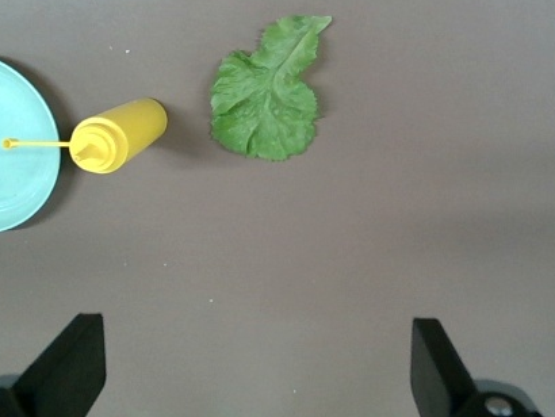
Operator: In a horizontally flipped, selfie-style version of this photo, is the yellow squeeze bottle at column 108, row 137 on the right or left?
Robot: right
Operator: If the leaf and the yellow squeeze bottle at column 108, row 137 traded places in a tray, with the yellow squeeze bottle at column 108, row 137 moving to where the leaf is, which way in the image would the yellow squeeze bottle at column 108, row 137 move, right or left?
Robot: right
